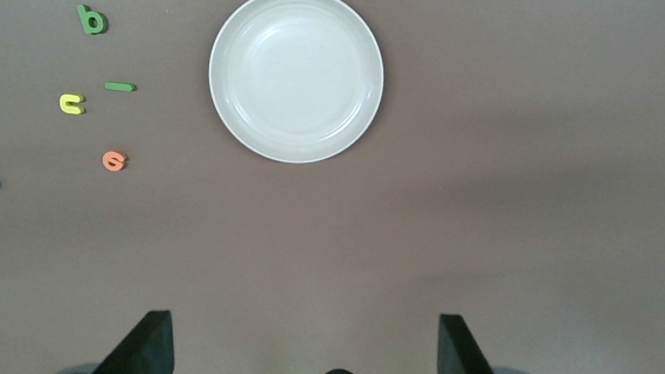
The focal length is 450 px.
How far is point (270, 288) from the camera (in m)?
0.622
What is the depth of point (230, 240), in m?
0.601
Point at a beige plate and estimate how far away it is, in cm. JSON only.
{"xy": [297, 76], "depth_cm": 53.5}
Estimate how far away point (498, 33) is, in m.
0.526
